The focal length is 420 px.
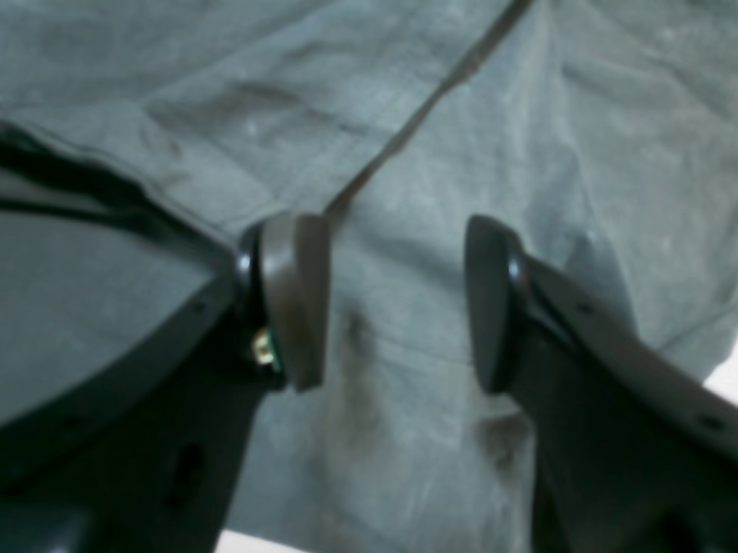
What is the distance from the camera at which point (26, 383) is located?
138mm

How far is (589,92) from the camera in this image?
6.01 inches

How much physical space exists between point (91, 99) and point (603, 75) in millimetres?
173

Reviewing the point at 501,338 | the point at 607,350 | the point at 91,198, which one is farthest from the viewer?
the point at 91,198

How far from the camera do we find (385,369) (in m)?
0.153

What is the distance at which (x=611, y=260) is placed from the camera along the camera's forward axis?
0.151 meters

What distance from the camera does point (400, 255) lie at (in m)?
0.149

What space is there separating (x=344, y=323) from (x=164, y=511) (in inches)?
3.53

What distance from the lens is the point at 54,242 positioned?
0.135m

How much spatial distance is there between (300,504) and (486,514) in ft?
0.240

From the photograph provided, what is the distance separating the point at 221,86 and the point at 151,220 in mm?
46

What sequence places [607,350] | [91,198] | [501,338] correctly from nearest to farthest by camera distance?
[607,350], [501,338], [91,198]

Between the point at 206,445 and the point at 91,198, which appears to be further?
the point at 91,198

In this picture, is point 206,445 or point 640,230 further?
point 640,230

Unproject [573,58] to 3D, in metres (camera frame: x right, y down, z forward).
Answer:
(0.075, -0.080, 0.150)

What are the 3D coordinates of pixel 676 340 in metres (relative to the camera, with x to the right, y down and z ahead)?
(0.130, 0.027, 0.170)

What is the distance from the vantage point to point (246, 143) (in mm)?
137

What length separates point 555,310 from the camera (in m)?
0.077

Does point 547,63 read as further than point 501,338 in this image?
Yes

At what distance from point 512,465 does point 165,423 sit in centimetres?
14.2

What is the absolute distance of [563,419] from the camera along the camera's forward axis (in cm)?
7.4

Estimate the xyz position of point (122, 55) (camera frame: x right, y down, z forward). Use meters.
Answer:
(-0.073, -0.066, 0.130)
